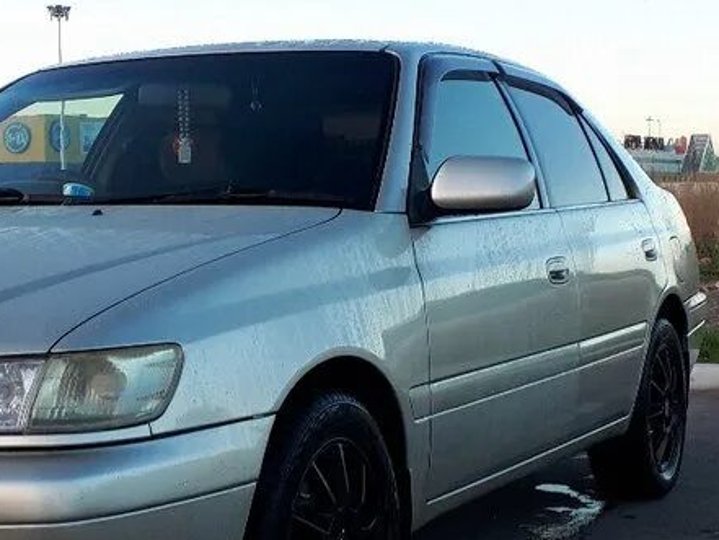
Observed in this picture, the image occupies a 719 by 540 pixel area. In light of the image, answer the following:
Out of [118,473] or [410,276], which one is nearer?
[118,473]

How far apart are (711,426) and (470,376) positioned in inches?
153

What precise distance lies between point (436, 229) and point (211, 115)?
721mm

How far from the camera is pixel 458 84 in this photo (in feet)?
15.6

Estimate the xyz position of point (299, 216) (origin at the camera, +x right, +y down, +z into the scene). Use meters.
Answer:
(-0.15, -0.13, 3.83)

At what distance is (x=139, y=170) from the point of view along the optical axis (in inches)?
167

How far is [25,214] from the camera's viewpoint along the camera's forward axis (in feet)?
13.1

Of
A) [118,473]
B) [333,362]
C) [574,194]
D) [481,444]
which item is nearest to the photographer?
[118,473]

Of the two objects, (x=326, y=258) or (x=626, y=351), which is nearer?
(x=326, y=258)

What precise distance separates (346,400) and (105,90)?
62.2 inches

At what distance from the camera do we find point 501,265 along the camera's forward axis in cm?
444

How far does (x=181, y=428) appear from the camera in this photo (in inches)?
119

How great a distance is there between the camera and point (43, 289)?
317cm

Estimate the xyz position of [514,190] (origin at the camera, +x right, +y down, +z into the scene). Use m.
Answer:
(0.40, -0.20, 4.07)

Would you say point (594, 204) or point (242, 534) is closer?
point (242, 534)

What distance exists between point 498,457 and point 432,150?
0.88m

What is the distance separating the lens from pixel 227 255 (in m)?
3.42

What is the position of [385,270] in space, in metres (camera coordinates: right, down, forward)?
(0.06, 0.00, 3.84)

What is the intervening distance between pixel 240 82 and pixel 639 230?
1892 mm

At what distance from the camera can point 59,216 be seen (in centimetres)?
392

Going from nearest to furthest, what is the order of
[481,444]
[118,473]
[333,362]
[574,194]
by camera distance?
[118,473], [333,362], [481,444], [574,194]

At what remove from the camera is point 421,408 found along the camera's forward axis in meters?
3.92

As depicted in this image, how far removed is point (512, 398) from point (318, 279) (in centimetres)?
110
